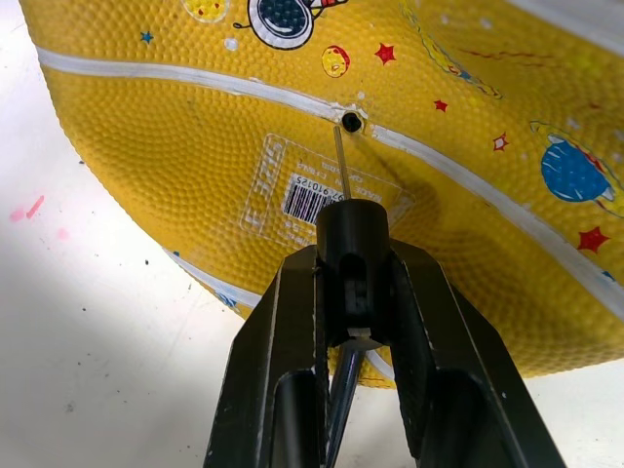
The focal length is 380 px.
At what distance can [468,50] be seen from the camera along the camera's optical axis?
0.080 metres

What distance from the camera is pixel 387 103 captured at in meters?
0.111

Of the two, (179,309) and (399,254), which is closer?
(399,254)

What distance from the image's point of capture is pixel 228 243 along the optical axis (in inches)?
4.62

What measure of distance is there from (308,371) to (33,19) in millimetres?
106

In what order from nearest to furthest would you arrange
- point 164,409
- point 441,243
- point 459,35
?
point 459,35 < point 441,243 < point 164,409

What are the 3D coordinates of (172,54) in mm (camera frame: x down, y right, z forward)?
(-49, -39, 107)

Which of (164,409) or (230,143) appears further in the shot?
(164,409)

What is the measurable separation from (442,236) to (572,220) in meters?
0.031

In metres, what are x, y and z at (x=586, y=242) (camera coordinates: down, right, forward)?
(0.003, 0.059, 0.082)

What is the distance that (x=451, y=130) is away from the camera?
10.2 cm

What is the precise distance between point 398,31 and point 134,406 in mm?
200

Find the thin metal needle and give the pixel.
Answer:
(340,161)

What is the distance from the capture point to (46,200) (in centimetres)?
20.3

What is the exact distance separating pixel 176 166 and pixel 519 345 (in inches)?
4.09

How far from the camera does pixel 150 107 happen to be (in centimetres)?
11.2

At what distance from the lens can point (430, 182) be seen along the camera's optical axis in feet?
0.364

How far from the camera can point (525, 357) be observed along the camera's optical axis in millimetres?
89
